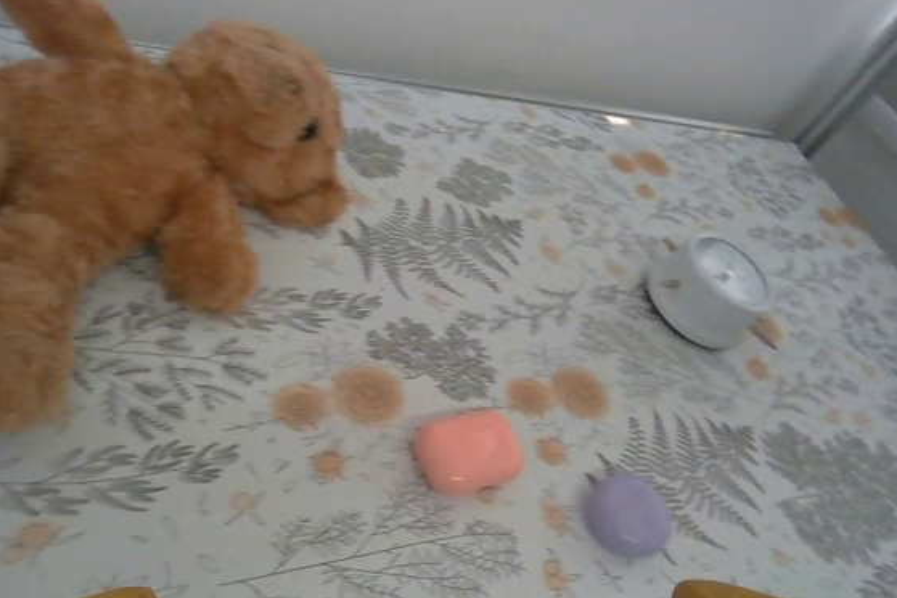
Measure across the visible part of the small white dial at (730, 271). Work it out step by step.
True size ≈ 6.3 cm
Opposite edges: (702, 243), (761, 302)
Size in pixels = √((761 - 702)² + (302 - 243)²) = 83 px
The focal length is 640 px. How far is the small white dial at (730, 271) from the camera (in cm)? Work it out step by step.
Distance = focal length × true size / size in pixels = 640 × 6.3 / 83 = 48.6 cm
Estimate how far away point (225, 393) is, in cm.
34.4
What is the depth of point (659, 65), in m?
0.699
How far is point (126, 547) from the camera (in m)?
0.285
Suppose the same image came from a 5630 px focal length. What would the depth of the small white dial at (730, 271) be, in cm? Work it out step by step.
Distance = focal length × true size / size in pixels = 5630 × 6.3 / 83 = 427.3 cm
